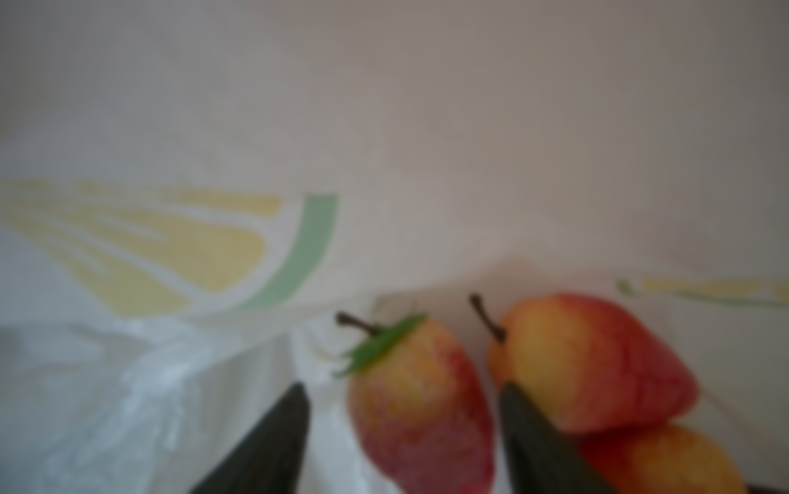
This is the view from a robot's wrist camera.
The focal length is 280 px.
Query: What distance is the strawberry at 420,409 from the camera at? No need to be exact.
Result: It's about 9cm away.
